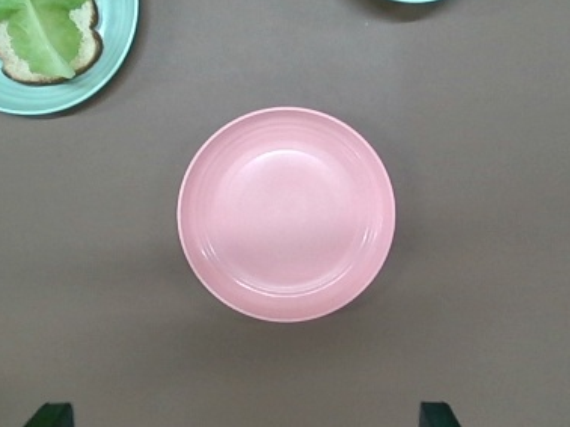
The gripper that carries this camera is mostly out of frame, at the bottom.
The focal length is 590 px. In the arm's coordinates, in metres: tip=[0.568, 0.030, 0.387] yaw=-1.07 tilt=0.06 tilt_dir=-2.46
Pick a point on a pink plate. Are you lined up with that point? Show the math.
Pink plate: at (285, 211)
Where the gripper would land: (270, 201)
Offset right in the picture ≈ 0.014 m
Offset up in the picture ≈ -0.010 m
Picture right, in the arm's axes = (cos(yaw), sin(yaw)) = (cos(-1.07), sin(-1.07)) = (0.480, -0.877)
Picture up, in the arm's axes = (-sin(yaw), cos(yaw)) = (0.877, 0.480)
Move = offset right * picture right + offset up * picture up = 0.014 * (0.480, -0.877) + (-0.010) * (0.877, 0.480) = (-0.002, -0.017) m
Goal = tip + move = (0.568, 0.030) + (-0.002, -0.017) = (0.566, 0.013) m
Distance to move = sqrt((-0.002)^2 + (-0.017)^2) = 0.017 m
Lined up (within 0.02 m)? 0.017 < 0.02, so yes
